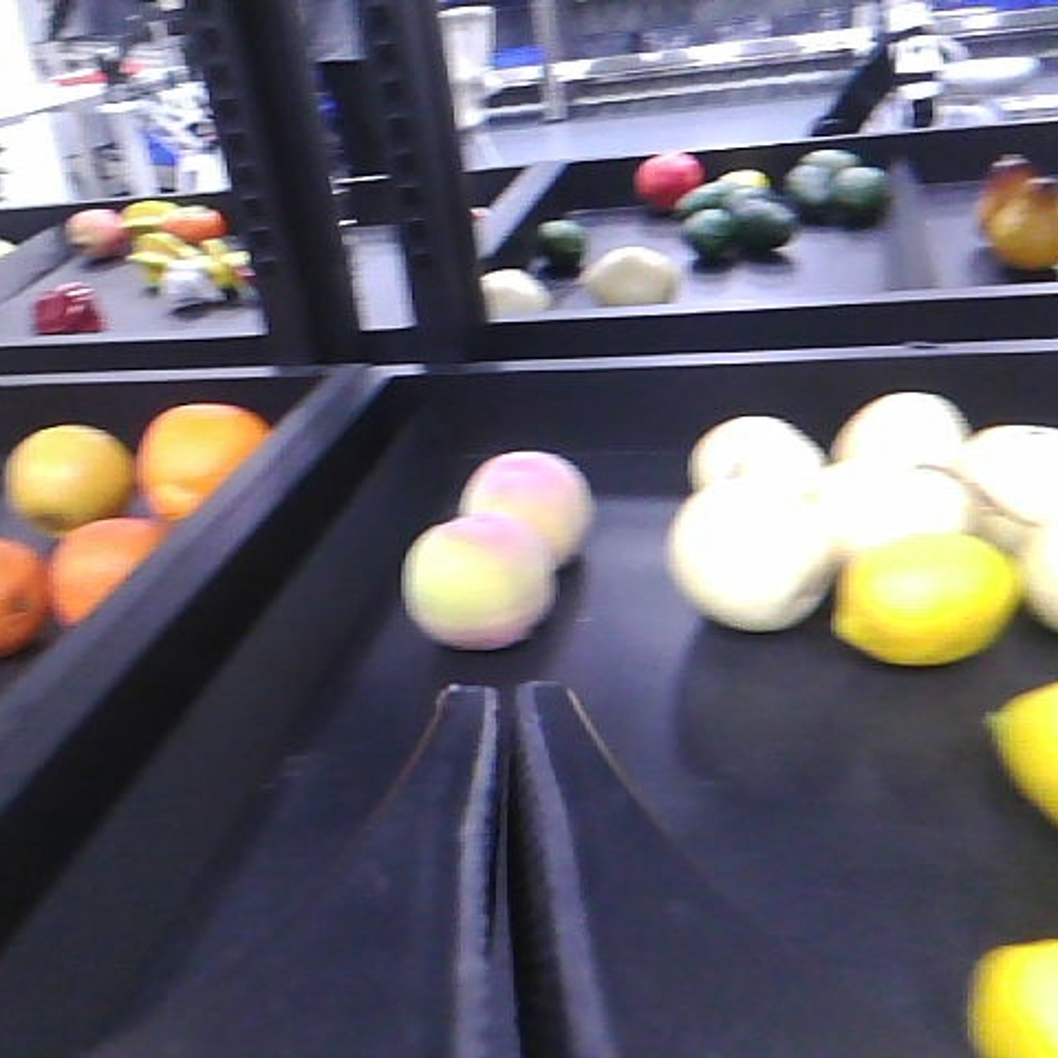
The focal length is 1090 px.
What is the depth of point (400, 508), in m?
0.773
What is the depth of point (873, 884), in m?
0.436
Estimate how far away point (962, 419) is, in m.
0.767
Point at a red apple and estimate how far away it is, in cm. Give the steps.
Position in the image: (671, 175)
Edge pixels: (641, 199), (691, 156)
Span in pixels = sqrt((691 - 641)^2 + (199 - 156)^2) = 66 px
True span ≈ 8.6 cm
Distance = focal length * true span / span in pixels = 1090 * 8.6 / 66 = 142.0 cm
